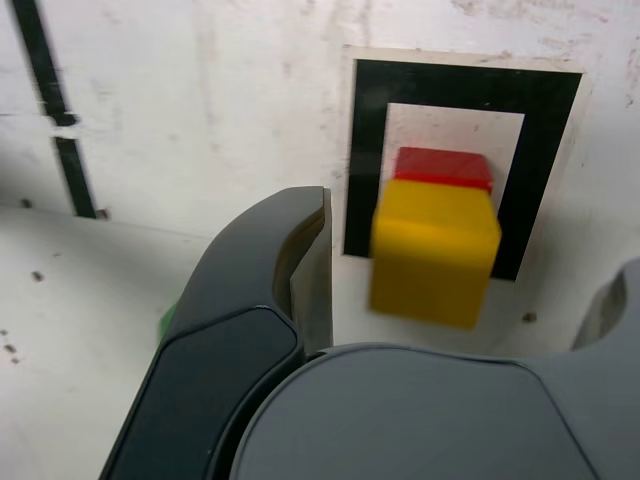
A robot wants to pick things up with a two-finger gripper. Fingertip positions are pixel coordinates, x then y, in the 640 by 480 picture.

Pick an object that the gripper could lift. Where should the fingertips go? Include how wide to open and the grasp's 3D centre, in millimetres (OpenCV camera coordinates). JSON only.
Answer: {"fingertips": [[350, 221], [509, 245]], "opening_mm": 64, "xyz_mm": [46, -3, 161]}

